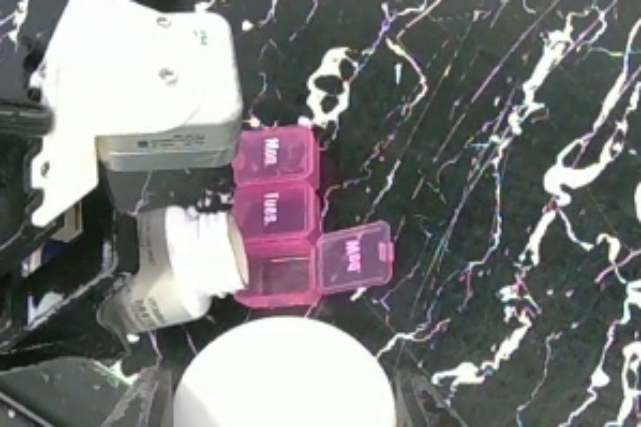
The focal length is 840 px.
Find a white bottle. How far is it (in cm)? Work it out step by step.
Position in the image: (191, 252)
Edge pixels: (156, 211), (181, 322)
Size in the image = √((181 - 156)² + (322 - 211)²) = 114 px
Actual size ≈ 4.8 cm
Distance from the camera = focal length × actual size / size in the image = 840 × 4.8 / 114 = 35.4 cm
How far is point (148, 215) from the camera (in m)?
0.36
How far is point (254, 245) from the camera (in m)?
0.40
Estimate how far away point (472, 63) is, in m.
0.41
